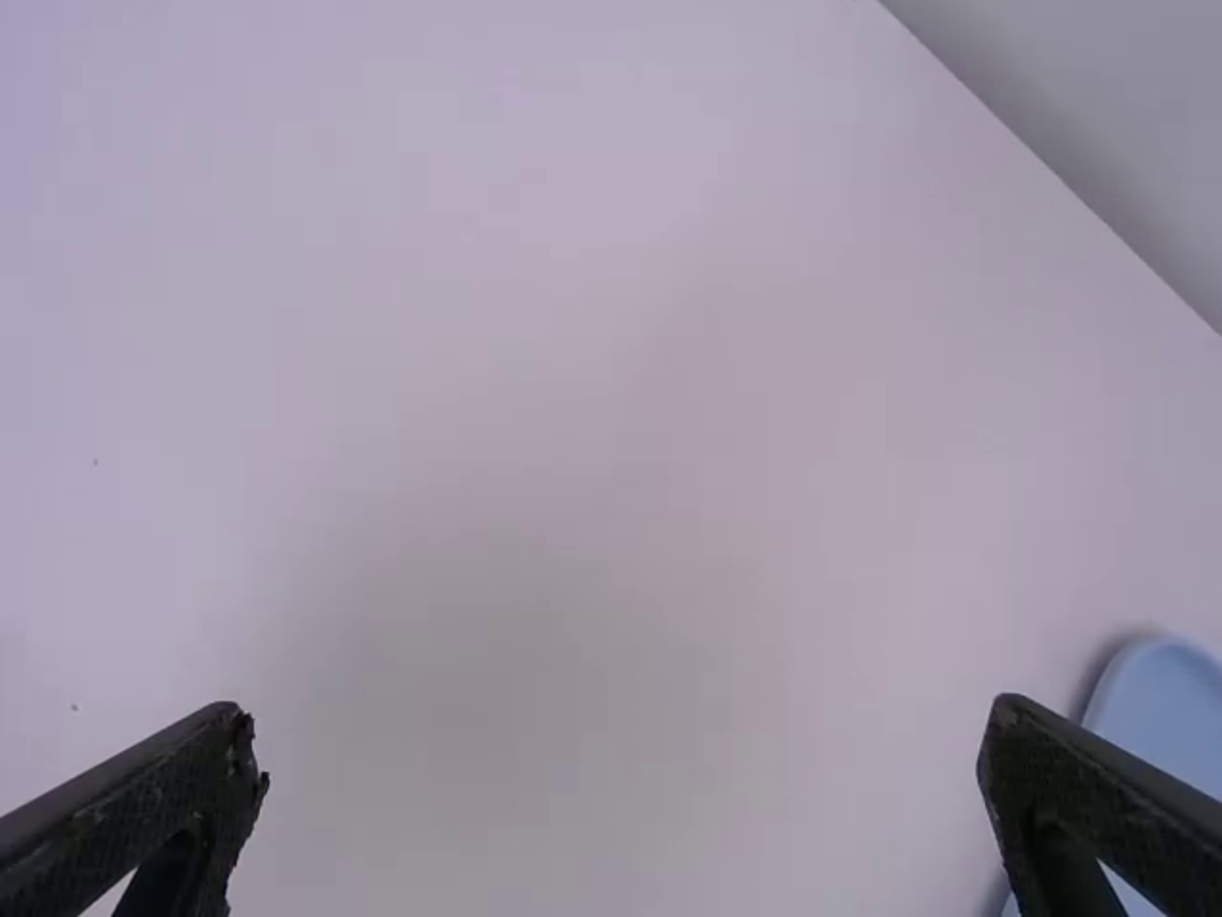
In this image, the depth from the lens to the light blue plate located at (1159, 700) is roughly 0.29 metres.
